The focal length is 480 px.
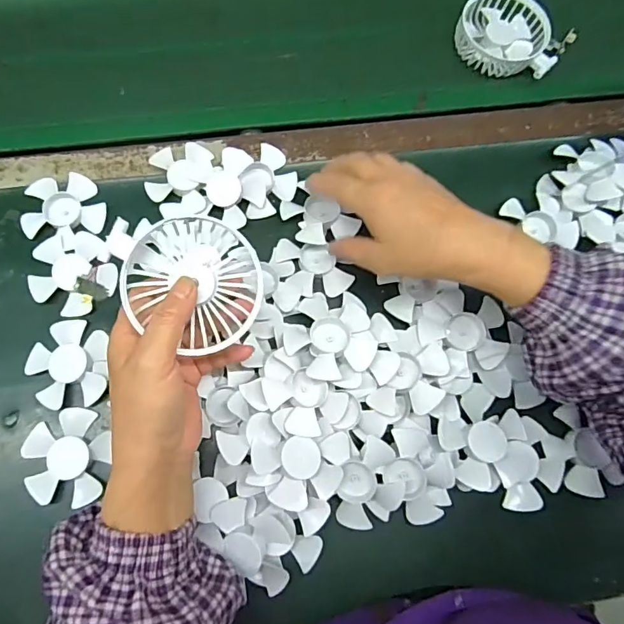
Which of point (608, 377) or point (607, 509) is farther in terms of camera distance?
point (607, 509)

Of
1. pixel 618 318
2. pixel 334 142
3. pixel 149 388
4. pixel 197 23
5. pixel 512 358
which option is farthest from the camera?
pixel 197 23

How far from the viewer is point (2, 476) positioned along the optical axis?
14.22 inches

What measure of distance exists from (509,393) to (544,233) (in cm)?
16.4

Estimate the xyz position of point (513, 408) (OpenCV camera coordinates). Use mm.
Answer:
(164, 79, 433)

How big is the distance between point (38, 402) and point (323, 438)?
23.4 cm

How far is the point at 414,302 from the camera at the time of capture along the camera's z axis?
0.444m

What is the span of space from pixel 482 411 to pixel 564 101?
0.355 meters

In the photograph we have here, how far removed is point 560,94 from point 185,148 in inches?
16.02

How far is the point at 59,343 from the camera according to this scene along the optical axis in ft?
1.260

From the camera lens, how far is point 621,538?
46.7 centimetres

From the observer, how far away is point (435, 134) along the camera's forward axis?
19.78 inches

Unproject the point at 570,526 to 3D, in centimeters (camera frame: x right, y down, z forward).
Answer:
(23.1, 19.4, 48.5)

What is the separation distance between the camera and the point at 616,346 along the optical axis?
0.320m

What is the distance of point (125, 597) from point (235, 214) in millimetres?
303

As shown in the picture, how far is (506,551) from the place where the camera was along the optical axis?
418mm

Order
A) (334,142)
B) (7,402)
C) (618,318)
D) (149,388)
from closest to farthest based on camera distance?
(149,388)
(618,318)
(7,402)
(334,142)

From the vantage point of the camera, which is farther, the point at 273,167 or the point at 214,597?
the point at 273,167

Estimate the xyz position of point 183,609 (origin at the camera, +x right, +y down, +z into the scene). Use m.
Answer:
(-0.078, 0.175, 0.287)

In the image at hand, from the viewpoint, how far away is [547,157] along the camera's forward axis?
51.1 cm

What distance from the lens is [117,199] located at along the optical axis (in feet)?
1.392

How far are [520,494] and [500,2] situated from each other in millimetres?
507

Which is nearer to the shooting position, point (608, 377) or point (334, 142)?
point (608, 377)
